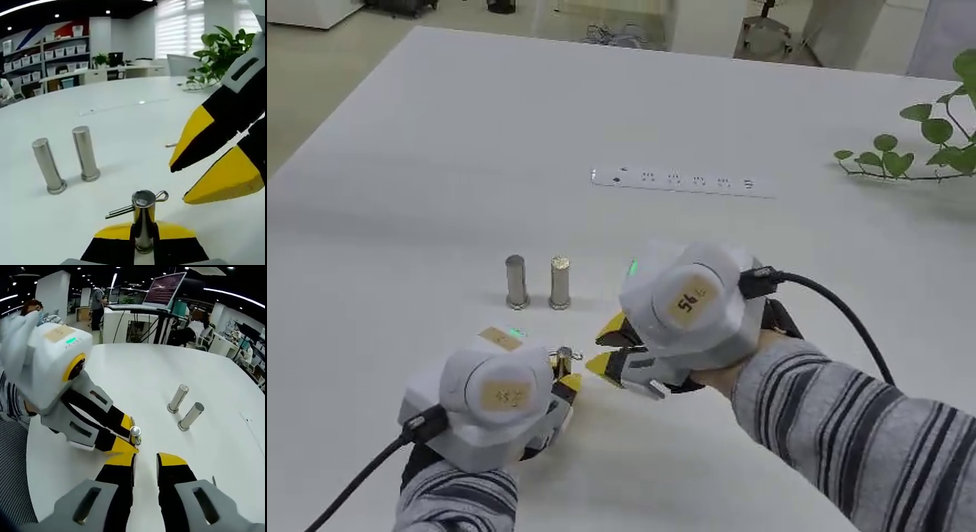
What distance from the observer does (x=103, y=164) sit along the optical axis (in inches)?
8.61

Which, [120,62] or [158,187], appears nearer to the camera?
[158,187]

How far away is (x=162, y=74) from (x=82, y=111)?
10.367 feet

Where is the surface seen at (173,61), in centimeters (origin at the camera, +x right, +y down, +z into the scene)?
(34.2, -62.7, 127.8)

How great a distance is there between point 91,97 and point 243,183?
596mm

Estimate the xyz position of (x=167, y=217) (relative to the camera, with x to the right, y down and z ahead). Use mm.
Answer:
(33, 81, 136)

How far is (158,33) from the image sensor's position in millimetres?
3712

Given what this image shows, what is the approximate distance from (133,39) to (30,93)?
12.327 feet

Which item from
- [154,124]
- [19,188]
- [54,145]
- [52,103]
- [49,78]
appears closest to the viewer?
[19,188]

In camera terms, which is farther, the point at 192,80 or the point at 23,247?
the point at 192,80

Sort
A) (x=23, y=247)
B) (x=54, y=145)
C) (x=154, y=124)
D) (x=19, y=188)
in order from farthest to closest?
(x=154, y=124) → (x=54, y=145) → (x=19, y=188) → (x=23, y=247)

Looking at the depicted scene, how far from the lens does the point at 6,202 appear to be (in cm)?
14.8

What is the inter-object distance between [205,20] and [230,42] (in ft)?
8.355

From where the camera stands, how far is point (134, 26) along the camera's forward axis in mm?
4660

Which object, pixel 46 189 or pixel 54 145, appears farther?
pixel 54 145

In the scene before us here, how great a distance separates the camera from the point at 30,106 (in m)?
0.601

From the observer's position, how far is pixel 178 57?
50.22 inches

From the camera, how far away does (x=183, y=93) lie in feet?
2.097

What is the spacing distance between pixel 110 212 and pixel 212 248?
105mm

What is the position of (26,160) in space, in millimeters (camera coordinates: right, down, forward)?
(-186, 42, 235)

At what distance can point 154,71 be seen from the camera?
3.133 metres

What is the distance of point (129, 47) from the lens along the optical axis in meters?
5.127

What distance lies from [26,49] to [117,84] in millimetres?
4944
